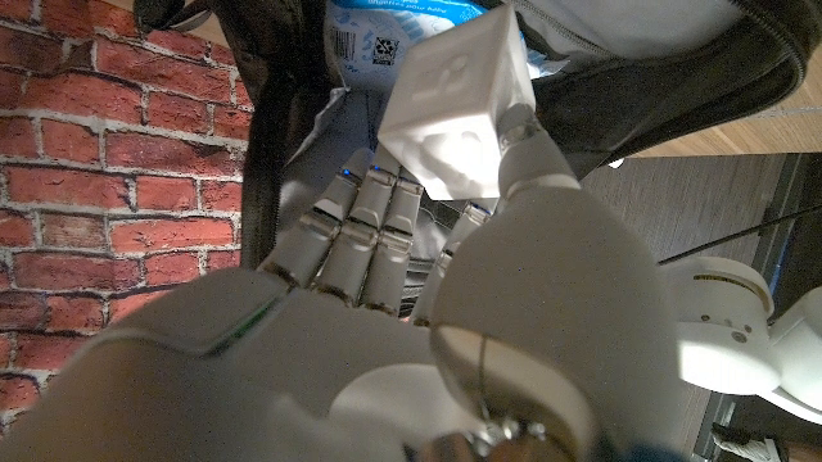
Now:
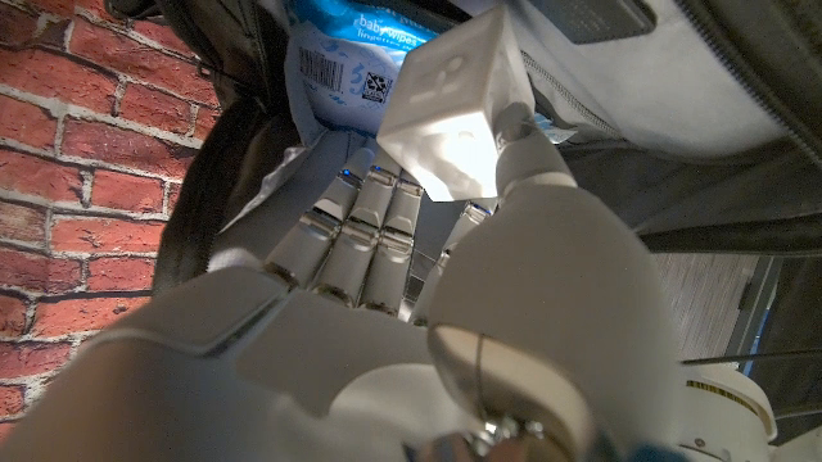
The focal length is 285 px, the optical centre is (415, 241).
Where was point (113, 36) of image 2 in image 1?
[131, 50]
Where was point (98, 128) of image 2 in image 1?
[133, 138]
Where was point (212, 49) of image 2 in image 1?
[254, 32]
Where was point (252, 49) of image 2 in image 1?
[292, 22]
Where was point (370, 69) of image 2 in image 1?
[378, 34]
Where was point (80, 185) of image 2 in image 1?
[126, 192]
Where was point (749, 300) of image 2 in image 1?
[769, 226]
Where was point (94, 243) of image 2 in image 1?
[146, 242]
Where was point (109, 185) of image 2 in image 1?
[150, 189]
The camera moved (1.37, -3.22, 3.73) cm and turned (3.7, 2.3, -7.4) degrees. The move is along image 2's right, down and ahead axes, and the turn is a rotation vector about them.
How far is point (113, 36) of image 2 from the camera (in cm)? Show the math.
In image 1: (131, 50)
Lens distortion: small, but non-square pixels can throw off triangulation
Estimated depth: about 44.9 cm
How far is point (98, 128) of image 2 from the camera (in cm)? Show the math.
In image 1: (133, 138)
Lens distortion: small, but non-square pixels can throw off triangulation
Estimated depth: about 45.0 cm
